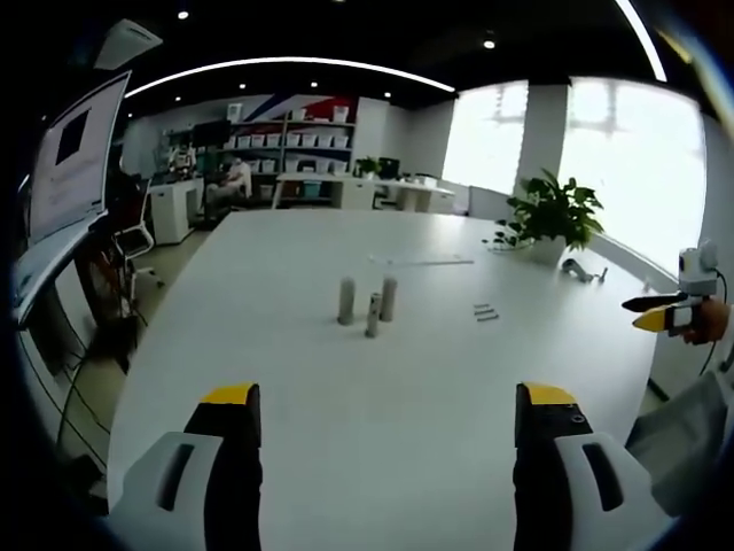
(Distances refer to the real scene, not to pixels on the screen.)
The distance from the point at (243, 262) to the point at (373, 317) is 13.6 inches.
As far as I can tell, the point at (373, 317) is 12.3 inches from the camera.
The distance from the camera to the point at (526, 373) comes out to 11.2 inches.
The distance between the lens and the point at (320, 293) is 16.1 inches.
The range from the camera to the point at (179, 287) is 13.4 inches.
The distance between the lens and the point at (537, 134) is 82.1 inches.
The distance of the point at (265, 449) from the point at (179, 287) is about 14.4 inches.
